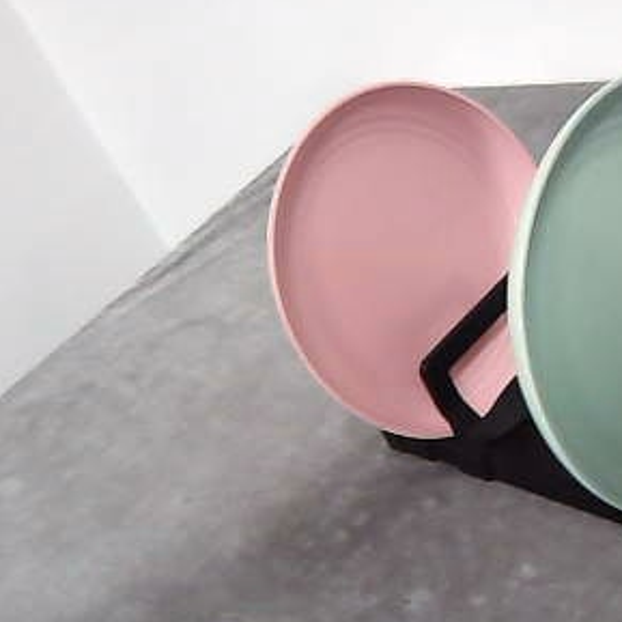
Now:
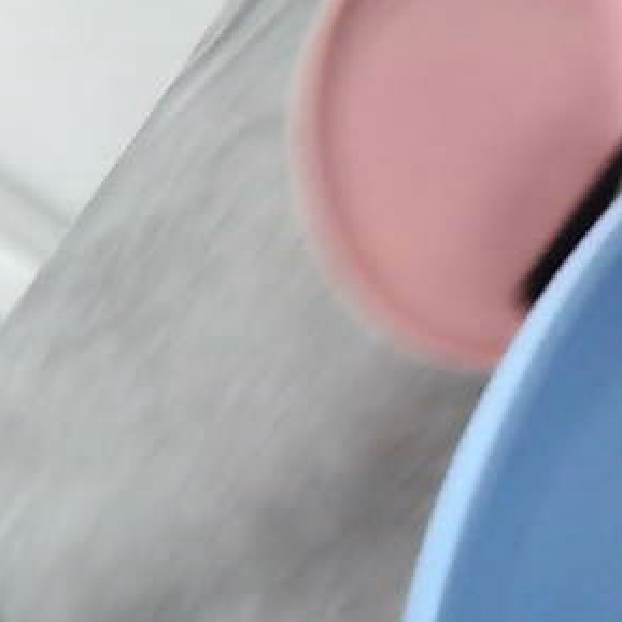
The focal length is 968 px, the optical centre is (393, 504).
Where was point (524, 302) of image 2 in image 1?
[421, 383]
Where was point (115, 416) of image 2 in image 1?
[13, 536]
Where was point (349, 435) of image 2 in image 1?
[251, 530]
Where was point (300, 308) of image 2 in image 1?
[213, 443]
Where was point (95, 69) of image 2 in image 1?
[22, 343]
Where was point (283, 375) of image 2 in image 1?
[191, 492]
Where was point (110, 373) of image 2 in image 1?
[15, 504]
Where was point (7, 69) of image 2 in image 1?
out of view
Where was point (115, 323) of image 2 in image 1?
[27, 467]
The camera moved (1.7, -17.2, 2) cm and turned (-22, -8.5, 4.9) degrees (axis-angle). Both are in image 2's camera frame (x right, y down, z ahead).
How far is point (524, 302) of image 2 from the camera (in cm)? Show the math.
Same point in image 1: (421, 383)
Lens distortion: small
With the camera's turn undone = (421, 383) rotated by (22, 8.5, -4.9) degrees = (552, -50)
Parallax in y = -50 - 302 = -352 px
Pixels from centre = -50 - 504 = -554 px
Depth = (focal length · move down - pixels from centre · move ahead) / parallax = (968 · (-17.2) - (-554) · 2) / (-352) = (-16649.6 - (-1108)) / (-352) = -15541.6 / (-352) = 44.2 cm
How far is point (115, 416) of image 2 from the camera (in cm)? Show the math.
Same point in image 1: (13, 536)
Lens distortion: small
With the camera's turn undone = (13, 536) rotated by (22, 8.5, -4.9) degrees = (144, 185)
Parallax in y = 185 - 416 = -231 px
Pixels from centre = 185 - 504 = -319 px
Depth = (focal length · move down - pixels from centre · move ahead) / parallax = (968 · (-17.2) - (-319) · 2) / (-231) = (-16649.6 - (-638)) / (-231) = -16011.6 / (-231) = 69.3 cm
